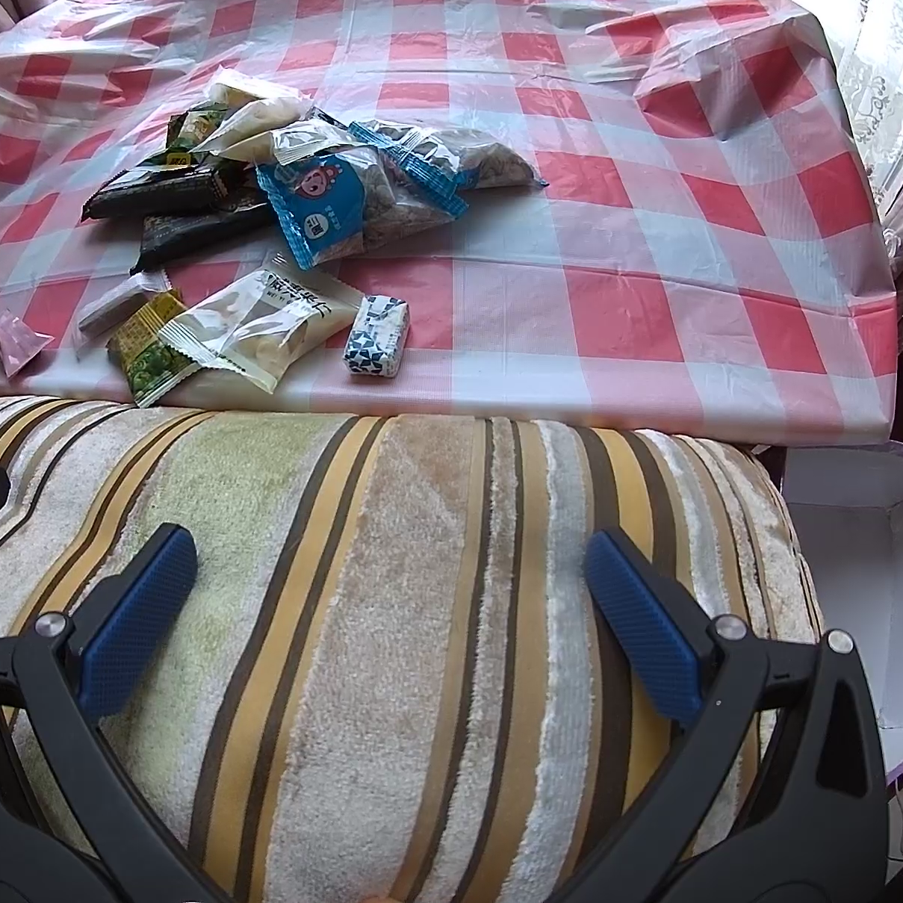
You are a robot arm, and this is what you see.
the blue cartoon bags camera range = 19.5 centimetres
the little blue-and-white sweet aperture needed = 2.3 centimetres
